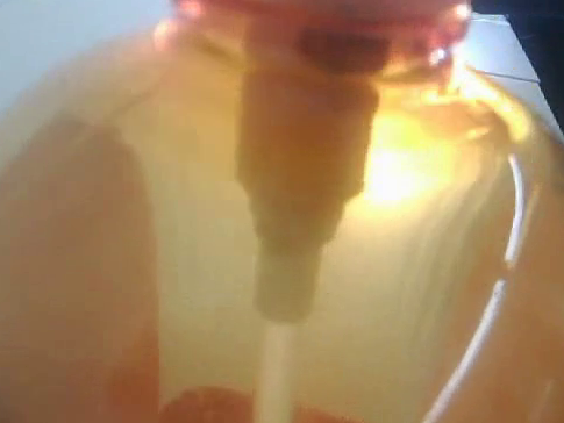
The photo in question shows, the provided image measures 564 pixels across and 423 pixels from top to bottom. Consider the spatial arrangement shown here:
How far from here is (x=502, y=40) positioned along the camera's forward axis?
825mm

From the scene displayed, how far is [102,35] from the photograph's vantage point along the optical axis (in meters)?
0.665

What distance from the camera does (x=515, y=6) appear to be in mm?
339

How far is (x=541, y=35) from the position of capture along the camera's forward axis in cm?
87.5

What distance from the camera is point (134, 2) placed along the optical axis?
0.786 metres

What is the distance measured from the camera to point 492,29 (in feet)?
2.839

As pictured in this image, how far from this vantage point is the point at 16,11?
703 mm

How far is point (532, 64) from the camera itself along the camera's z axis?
750mm
